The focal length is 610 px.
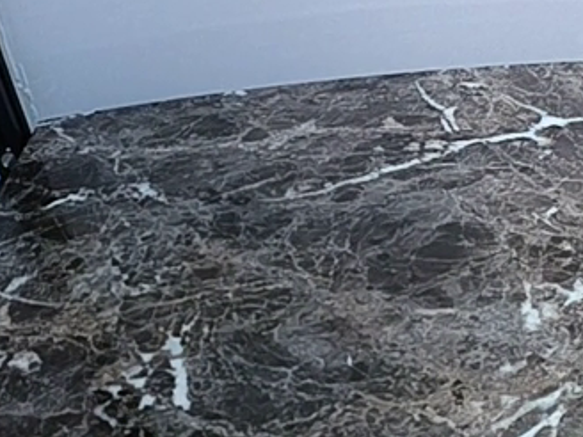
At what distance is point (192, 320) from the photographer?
10.22 inches

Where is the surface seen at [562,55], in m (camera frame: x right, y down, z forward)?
(0.226, -0.130, 0.459)

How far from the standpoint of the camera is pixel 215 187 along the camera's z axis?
1.115 ft

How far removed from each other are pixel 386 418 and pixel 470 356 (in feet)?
0.15

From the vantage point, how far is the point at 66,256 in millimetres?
303

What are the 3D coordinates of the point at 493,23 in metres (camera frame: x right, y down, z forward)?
(0.161, -0.148, 0.445)

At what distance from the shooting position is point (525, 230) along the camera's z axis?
287mm

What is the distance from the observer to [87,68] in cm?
45.0

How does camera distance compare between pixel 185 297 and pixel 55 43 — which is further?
pixel 55 43

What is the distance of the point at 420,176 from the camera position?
329mm

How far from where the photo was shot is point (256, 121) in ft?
1.30

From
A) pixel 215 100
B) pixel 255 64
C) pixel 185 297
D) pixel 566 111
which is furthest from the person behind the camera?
pixel 255 64

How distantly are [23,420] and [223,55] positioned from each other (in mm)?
316

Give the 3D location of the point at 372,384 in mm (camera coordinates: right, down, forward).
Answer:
(32, 62, 226)

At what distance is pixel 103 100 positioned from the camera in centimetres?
46.8

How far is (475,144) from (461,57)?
13.7 cm

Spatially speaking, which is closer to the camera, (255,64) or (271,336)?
(271,336)

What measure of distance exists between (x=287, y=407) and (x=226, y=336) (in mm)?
46

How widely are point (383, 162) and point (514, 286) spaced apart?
115 mm

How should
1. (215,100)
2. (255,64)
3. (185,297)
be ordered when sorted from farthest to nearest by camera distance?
(255,64), (215,100), (185,297)

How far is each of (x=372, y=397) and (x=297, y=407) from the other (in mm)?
28

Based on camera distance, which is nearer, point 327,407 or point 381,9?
point 327,407

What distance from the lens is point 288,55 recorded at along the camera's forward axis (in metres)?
0.46
